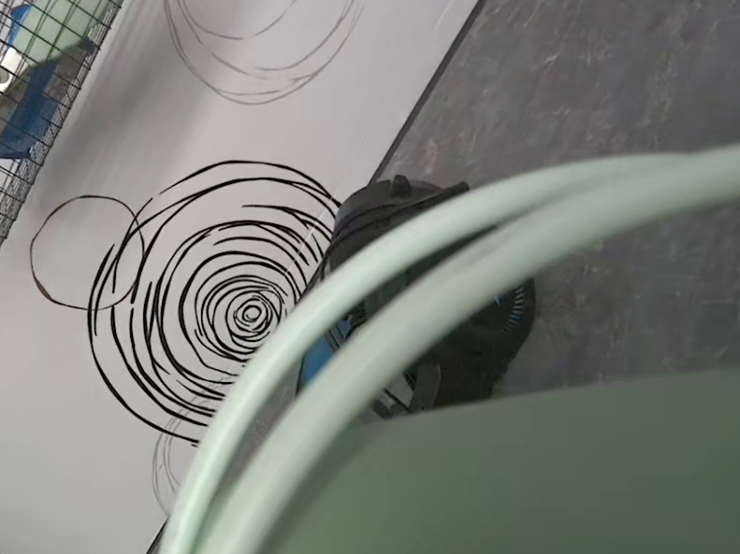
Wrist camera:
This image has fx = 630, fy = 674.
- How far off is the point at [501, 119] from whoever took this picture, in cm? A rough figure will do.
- 54cm.
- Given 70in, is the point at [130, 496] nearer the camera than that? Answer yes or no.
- Yes.
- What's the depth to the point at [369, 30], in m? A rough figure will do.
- 0.63m.
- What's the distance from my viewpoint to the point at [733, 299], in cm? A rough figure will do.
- 38cm.
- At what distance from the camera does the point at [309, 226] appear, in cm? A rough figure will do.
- 68cm.
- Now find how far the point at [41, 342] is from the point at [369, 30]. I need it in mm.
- 442mm.
